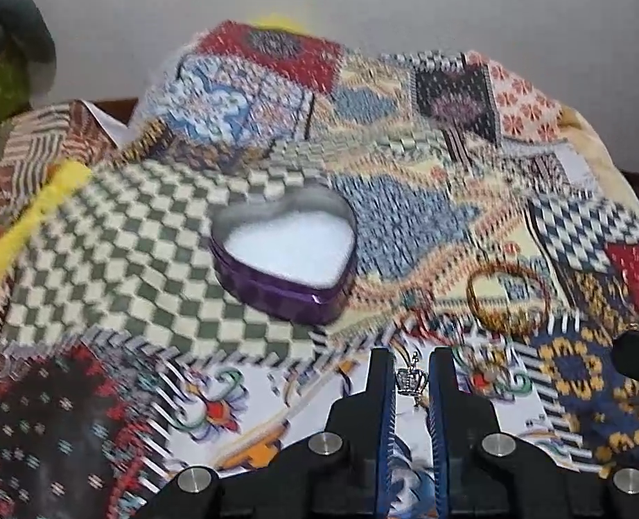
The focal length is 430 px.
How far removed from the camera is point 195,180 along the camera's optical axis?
33.9 centimetres

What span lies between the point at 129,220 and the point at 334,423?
0.259 metres

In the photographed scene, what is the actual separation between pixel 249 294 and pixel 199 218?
89 millimetres

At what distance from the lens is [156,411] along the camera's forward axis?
19.5 cm

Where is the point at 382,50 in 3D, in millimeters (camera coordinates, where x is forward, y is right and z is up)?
(1357, 192, 730)

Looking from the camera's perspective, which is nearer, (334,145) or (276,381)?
(276,381)

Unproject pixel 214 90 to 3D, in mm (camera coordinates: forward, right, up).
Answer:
(549, -154, 229)

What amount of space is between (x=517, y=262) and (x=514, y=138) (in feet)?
1.477

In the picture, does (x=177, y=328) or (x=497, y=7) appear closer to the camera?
(x=177, y=328)

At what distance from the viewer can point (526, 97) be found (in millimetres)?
668

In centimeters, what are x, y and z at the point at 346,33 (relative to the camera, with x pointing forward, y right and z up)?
(132.0, 6.0, 77.1)

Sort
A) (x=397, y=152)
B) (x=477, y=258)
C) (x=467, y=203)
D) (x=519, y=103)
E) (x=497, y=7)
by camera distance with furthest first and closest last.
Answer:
(x=497, y=7) > (x=519, y=103) > (x=397, y=152) > (x=467, y=203) > (x=477, y=258)

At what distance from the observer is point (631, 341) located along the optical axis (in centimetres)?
12.6

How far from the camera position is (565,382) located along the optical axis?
0.190 m

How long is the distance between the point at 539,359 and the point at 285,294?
0.148 m

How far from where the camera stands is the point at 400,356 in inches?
8.16

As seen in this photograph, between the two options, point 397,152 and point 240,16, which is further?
point 240,16

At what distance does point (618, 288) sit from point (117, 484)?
37.1cm

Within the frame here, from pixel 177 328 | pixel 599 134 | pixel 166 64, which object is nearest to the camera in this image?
pixel 177 328

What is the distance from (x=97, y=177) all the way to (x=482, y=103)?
2.035ft

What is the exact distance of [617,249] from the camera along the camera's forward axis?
334mm

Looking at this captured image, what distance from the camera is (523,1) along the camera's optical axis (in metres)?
1.185

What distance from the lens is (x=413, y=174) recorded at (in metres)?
0.397
